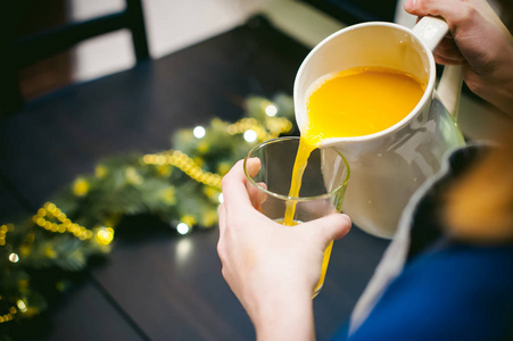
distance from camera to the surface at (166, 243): 95cm.
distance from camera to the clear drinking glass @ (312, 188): 69cm.
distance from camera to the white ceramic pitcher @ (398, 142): 59cm.
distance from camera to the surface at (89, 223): 97cm.
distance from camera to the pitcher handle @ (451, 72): 68cm.
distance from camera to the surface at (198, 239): 94cm.
